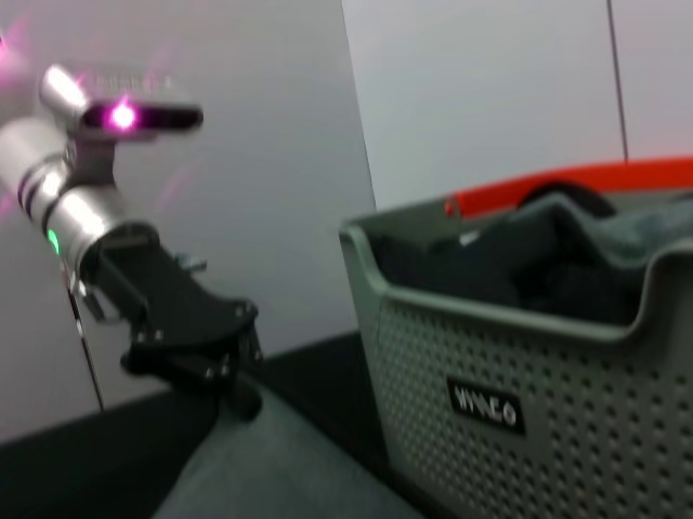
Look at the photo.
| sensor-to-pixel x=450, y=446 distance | 37.2 centimeters |
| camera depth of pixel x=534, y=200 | 50.1 centimeters |
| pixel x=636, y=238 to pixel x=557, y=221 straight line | 5.0 centimeters |
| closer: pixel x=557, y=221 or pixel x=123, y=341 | pixel x=557, y=221 |
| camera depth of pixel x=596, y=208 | 48.6 centimeters |
